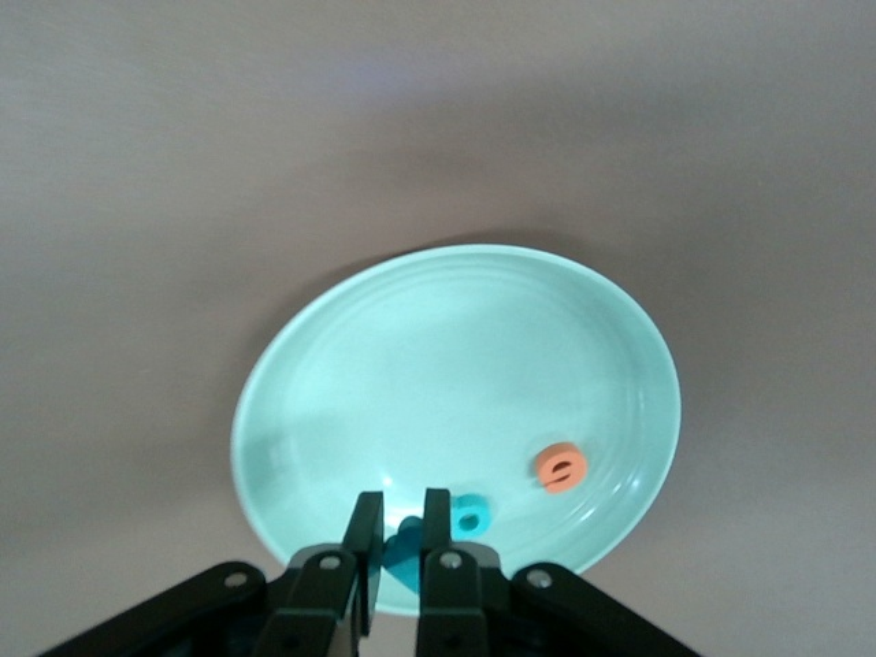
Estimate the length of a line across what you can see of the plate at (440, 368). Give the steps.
Actual span ≈ 19.0 cm
Edge pixels: (242, 395), (679, 419)
Span in the image = √((679 − 242)² + (419 − 395)²) = 438 px
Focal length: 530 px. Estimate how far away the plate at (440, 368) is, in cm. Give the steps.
Distance = focal length × actual span / span in the image = 530 × 19.0 / 438 = 23.0 cm
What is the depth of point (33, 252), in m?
0.202
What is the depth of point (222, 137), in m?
0.193
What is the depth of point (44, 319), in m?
0.213
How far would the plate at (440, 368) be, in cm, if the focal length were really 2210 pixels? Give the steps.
Distance = focal length × actual span / span in the image = 2210 × 19.0 / 438 = 95.9 cm
